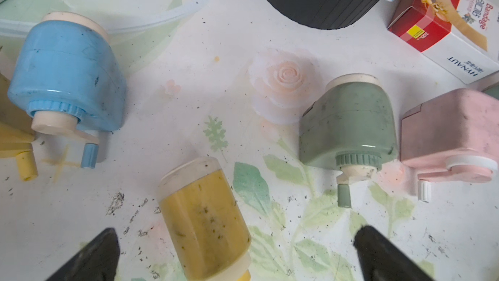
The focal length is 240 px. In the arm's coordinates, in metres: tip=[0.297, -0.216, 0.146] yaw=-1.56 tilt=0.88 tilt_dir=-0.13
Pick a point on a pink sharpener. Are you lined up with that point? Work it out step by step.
Pink sharpener: pixel (456, 131)
Where the gripper would land if lowered vertically: (226, 232)
Gap right in the image ≈ 0.212 m
Gap up in the image ≈ 0.073 m
Image right, in the arm's axes = (cos(yaw), sin(yaw)) = (cos(-1.56), sin(-1.56)) = (0.011, -1.000)
Image up, in the arm's axes = (-sin(yaw), cos(yaw)) = (1.000, 0.011)
Move = gap right * image right + gap up * image up = 0.212 * (0.011, -1.000) + 0.073 * (1.000, 0.011) = (0.075, -0.211) m
New position = tip + move = (0.297, -0.216) + (0.075, -0.211) = (0.372, -0.427) m
Distance to move = sqrt(0.075^2 + (-0.211)^2) = 0.224 m
Lined up (within 0.02 m)? 0.224 >= 0.02, so no
